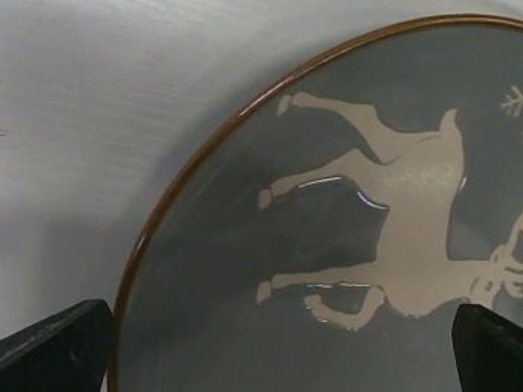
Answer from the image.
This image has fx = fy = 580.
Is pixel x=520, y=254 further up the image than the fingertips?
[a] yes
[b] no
a
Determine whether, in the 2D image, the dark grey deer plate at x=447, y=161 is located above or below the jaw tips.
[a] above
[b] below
a
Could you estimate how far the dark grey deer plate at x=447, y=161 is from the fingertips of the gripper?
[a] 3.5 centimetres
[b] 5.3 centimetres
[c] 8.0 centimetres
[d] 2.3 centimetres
c
